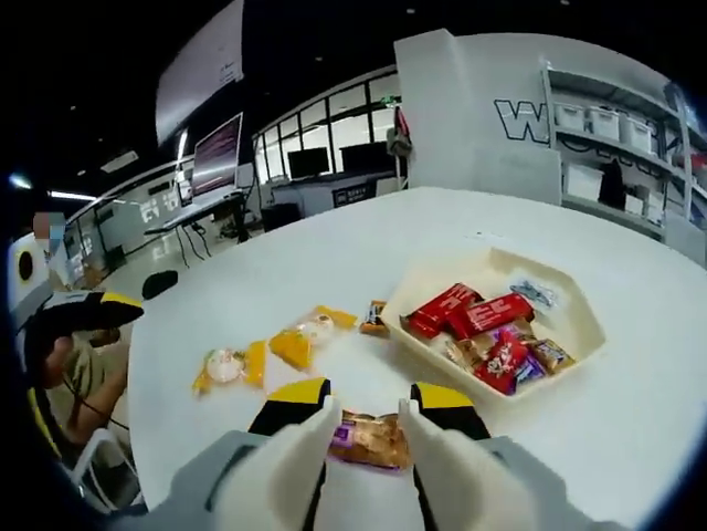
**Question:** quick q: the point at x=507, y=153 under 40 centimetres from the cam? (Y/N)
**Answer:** N.

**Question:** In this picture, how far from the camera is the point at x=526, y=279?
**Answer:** About 22.3 centimetres.

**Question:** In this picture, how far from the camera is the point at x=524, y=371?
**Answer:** About 13.0 centimetres.

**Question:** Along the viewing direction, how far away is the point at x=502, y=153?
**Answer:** About 88.5 centimetres.

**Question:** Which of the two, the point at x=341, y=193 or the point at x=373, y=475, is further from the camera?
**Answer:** The point at x=341, y=193.

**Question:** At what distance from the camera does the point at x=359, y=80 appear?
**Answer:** About 281.5 centimetres.

